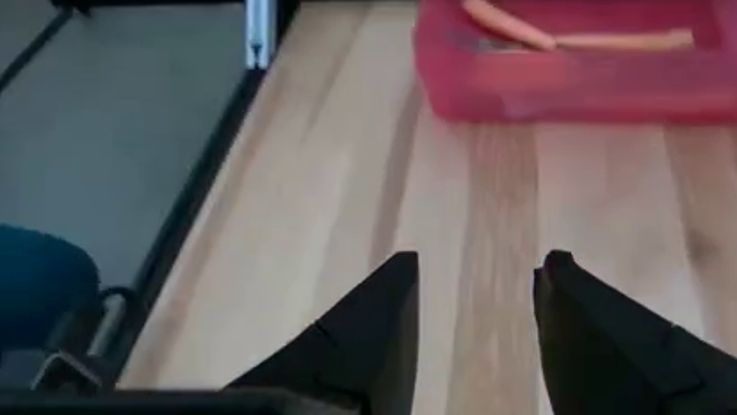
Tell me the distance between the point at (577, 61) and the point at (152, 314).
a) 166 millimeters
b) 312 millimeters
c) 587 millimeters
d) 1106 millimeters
b)
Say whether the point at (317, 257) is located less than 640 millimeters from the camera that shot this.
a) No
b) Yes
b)
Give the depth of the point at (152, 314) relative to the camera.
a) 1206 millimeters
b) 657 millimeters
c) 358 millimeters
c)
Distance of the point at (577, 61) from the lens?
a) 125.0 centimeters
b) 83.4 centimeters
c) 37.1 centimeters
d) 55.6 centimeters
c)
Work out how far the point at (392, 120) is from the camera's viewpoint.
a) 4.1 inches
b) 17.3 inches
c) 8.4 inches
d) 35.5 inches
b)
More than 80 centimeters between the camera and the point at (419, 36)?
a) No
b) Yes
a)
